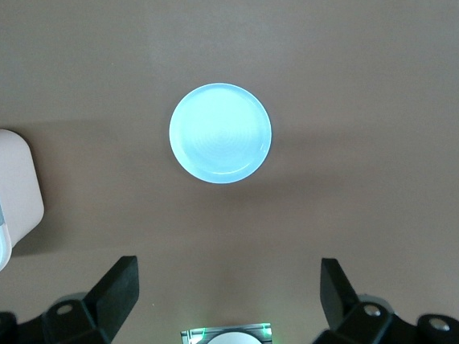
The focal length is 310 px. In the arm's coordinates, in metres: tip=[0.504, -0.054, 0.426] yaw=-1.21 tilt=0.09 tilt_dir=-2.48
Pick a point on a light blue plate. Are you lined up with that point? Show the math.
Light blue plate: pixel (220, 126)
Where the gripper would land: (239, 139)
Gap right in the image ≈ -0.034 m
Gap up in the image ≈ 0.026 m
Image right, in the arm's axes = (cos(yaw), sin(yaw)) = (cos(-1.21), sin(-1.21)) = (0.353, -0.936)
Image up, in the arm's axes = (-sin(yaw), cos(yaw)) = (0.936, 0.353)
Move = gap right × image right + gap up × image up = -0.034 × (0.353, -0.936) + 0.026 × (0.936, 0.353) = (0.012, 0.041) m
New position = tip + move = (0.504, -0.054) + (0.012, 0.041) = (0.516, -0.013) m
Distance to move = √(0.012² + 0.041²) = 0.043 m
Lined up (within 0.02 m)? 0.043 ≥ 0.02, so no
